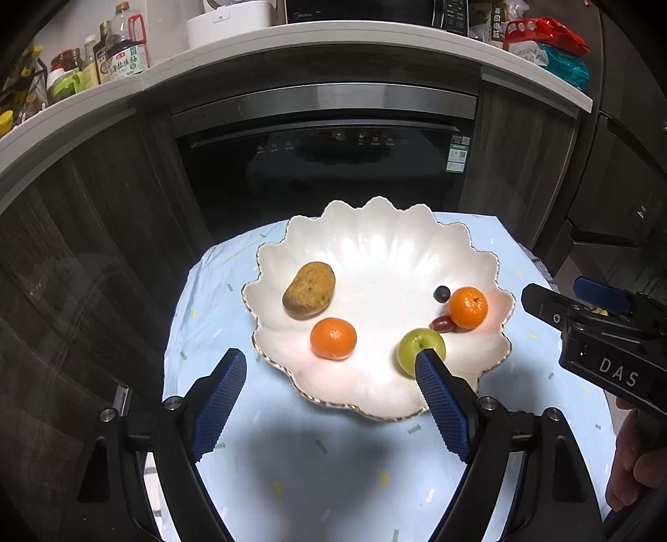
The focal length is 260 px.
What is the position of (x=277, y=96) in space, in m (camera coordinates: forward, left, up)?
(0.345, 0.089, 0.314)

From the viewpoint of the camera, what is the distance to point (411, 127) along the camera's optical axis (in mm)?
395

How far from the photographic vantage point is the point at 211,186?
18.72 inches

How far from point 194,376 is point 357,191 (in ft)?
1.45

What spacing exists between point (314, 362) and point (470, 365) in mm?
155

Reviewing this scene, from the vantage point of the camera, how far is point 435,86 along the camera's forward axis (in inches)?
12.86

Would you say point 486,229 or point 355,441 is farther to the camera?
point 486,229

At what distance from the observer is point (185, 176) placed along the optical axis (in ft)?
1.46

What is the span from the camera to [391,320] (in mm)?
288

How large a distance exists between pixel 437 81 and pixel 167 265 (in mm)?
625

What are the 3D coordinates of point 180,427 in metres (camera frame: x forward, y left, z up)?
(0.060, 0.046, -0.045)

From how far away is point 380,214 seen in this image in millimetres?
342

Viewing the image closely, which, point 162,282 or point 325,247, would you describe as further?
point 162,282

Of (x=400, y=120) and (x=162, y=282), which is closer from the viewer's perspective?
(x=400, y=120)

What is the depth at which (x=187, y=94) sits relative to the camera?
31.4 centimetres

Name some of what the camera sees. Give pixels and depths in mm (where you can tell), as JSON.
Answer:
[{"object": "pale blue cloth", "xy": [291, 467], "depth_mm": 190}, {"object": "mango", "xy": [309, 290], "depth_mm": 276}, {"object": "small dark berry", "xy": [442, 294], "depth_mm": 294}, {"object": "microwave", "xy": [367, 11]}, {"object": "soy sauce bottle", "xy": [123, 54]}, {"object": "white counter", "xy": [375, 35]}]

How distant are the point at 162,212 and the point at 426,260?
1.625ft

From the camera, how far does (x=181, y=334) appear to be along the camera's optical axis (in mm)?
279
